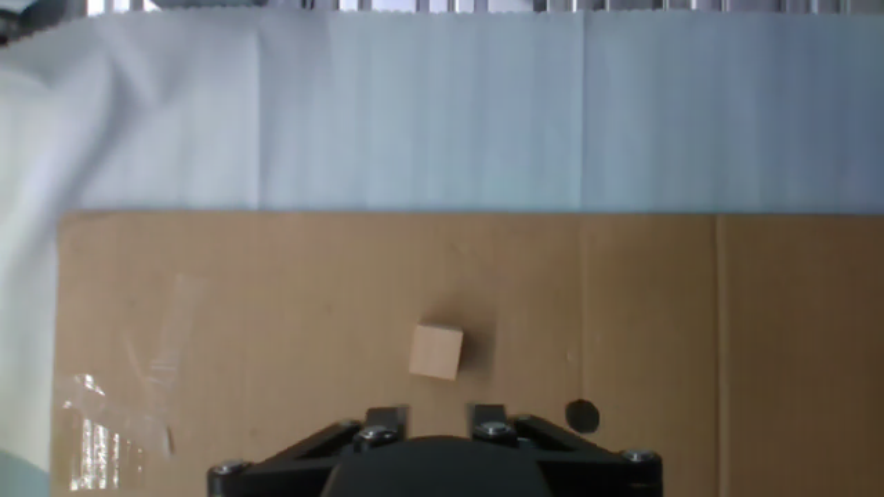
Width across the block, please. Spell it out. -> Three centimetres
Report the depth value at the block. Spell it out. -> Thirty-eight centimetres
